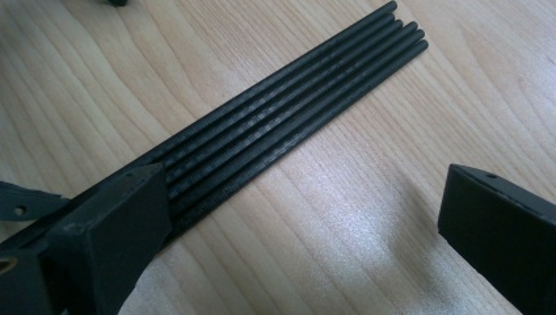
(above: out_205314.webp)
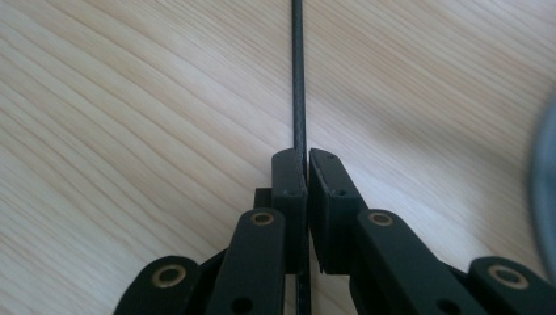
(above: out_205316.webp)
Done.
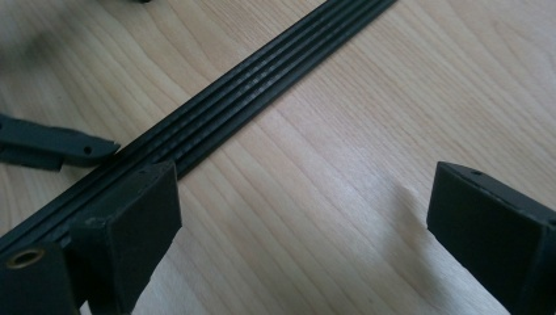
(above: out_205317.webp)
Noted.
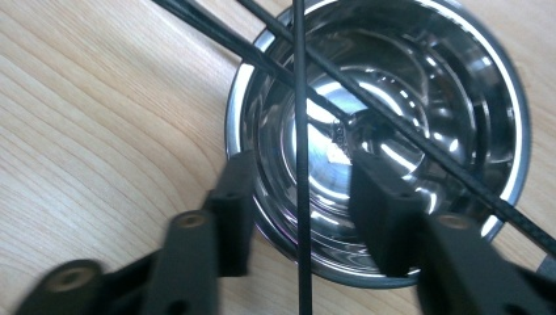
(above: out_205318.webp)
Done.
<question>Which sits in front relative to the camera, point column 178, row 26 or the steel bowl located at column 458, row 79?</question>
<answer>the steel bowl located at column 458, row 79</answer>
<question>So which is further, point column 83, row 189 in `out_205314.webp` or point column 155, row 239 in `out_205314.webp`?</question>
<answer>point column 83, row 189 in `out_205314.webp`</answer>
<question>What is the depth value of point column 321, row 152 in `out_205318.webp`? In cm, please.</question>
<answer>about 16.9 centimetres</answer>
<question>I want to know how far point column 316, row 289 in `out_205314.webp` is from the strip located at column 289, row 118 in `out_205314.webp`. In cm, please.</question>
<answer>about 6.1 centimetres</answer>
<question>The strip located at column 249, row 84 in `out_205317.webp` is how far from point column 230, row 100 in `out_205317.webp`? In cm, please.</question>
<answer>about 1.2 centimetres</answer>
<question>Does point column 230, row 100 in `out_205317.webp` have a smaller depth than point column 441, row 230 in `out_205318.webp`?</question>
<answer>no</answer>
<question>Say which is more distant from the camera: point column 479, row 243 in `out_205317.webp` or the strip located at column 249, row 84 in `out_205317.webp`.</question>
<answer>the strip located at column 249, row 84 in `out_205317.webp`</answer>
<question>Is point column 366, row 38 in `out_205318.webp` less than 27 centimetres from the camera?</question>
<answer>yes</answer>
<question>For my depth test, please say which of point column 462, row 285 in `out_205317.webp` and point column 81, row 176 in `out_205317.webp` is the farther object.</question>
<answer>point column 81, row 176 in `out_205317.webp`</answer>
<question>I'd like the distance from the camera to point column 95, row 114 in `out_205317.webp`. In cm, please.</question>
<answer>about 14.0 centimetres</answer>
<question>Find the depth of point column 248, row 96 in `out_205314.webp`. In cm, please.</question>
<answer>about 11.2 centimetres</answer>
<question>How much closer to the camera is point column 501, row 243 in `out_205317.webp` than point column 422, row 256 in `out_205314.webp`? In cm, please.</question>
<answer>3.3 centimetres</answer>
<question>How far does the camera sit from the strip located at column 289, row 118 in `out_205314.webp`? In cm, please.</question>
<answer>about 11.0 centimetres</answer>
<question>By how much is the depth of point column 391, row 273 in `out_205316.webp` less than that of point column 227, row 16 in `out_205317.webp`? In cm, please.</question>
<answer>9.8 centimetres</answer>
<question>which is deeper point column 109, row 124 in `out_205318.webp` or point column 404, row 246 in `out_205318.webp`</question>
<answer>point column 109, row 124 in `out_205318.webp`</answer>
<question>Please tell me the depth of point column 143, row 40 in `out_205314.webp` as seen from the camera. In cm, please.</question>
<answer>about 12.5 centimetres</answer>
